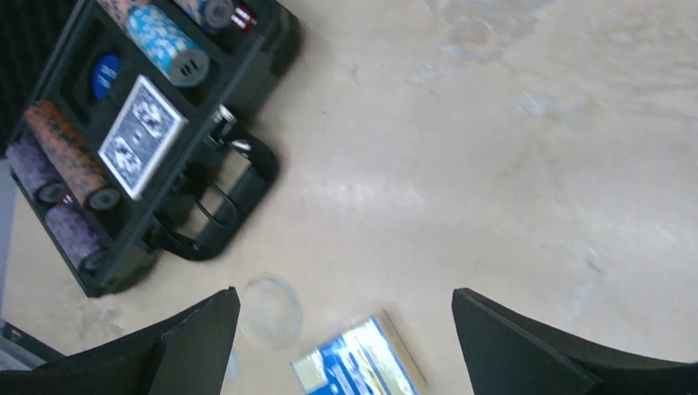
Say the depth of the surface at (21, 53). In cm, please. 41.5 cm
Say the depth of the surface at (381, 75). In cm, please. 31.7 cm
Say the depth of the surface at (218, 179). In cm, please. 38.0 cm
